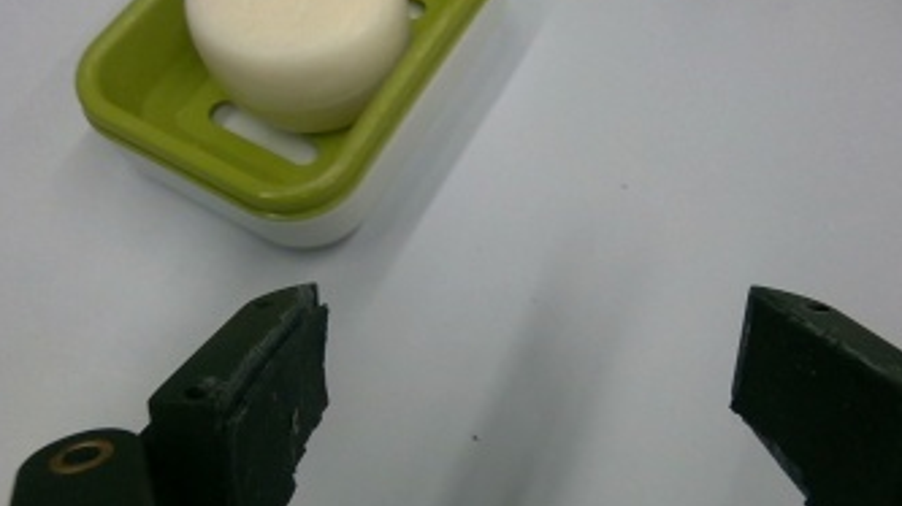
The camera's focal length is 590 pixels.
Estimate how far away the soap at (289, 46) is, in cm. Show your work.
Actual span ~ 5.9 cm
Endpoints: (196, 46), (404, 46)
Span in pixels = 404 - 196 = 208 px
Depth = focal length * actual span / span in pixels = 590 * 5.9 / 208 = 16.7 cm
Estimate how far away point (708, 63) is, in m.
0.220
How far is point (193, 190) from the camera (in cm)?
17.1
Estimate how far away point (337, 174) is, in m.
0.159
